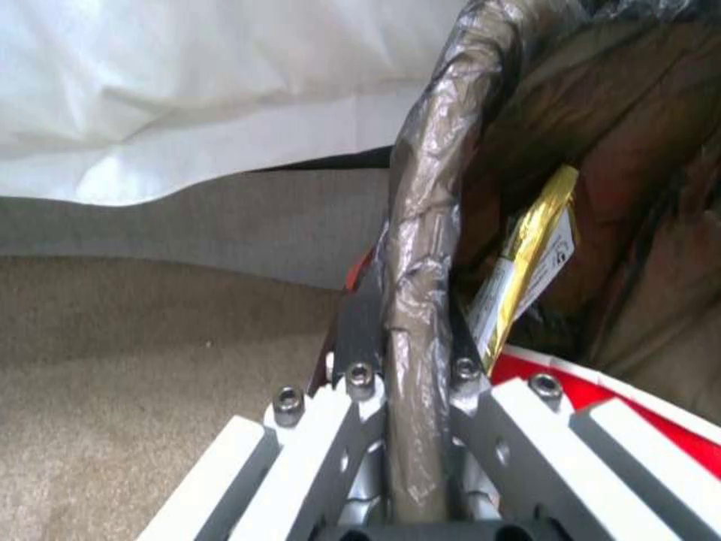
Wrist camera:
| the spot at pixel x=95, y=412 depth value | 0.440 m. |
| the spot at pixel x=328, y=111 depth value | 0.267 m. |
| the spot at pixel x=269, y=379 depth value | 0.494 m. |
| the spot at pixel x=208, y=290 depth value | 0.524 m. |
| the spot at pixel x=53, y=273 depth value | 0.492 m. |
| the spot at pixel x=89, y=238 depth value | 0.485 m. |
